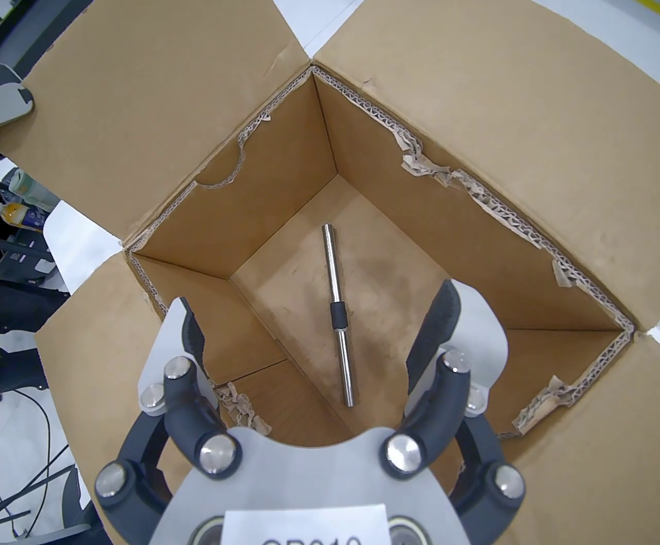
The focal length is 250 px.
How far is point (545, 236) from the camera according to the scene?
0.151 m

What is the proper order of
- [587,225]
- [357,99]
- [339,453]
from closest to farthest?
[339,453], [587,225], [357,99]

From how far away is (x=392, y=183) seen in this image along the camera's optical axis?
0.244 m

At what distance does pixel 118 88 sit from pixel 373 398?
0.380 metres

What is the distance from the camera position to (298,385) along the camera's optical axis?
0.285 meters

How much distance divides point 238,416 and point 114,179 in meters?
0.207

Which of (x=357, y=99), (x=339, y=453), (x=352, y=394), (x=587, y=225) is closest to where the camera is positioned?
(x=339, y=453)

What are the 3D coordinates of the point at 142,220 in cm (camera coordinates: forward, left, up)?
(20.9, 15.4, 4.7)

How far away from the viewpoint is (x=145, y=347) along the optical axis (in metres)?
0.186

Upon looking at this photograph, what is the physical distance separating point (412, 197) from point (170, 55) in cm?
22.8

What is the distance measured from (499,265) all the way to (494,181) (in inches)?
2.89

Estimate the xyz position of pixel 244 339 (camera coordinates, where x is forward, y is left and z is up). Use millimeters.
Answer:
(270, 83, -71)

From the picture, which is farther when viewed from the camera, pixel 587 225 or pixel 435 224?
pixel 435 224

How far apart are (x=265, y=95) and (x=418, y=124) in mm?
132

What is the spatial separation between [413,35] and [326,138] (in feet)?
0.414

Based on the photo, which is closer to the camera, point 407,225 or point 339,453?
point 339,453

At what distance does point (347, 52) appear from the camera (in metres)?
0.196

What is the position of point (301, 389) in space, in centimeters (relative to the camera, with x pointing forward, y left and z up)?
(28.5, 2.2, -13.2)

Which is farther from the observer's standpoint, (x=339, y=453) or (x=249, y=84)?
(x=249, y=84)

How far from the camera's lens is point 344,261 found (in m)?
0.337

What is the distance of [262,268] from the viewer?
0.358 metres

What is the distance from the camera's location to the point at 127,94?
0.552 feet

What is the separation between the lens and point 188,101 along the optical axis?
0.188 metres
